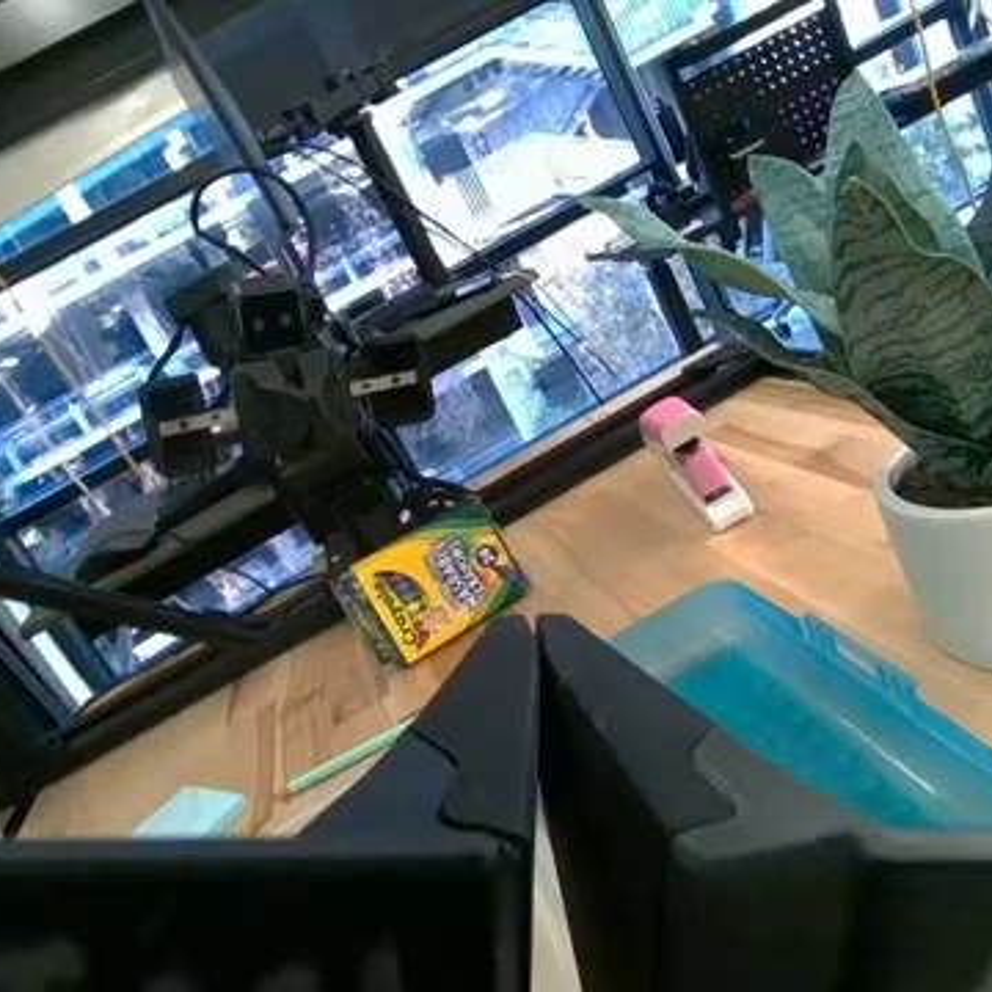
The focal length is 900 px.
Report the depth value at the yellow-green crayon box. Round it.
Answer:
The yellow-green crayon box sits about 63 centimeters away.
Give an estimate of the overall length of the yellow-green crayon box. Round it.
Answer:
Best guess, 12 centimeters.
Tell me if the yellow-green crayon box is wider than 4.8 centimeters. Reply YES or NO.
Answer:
YES
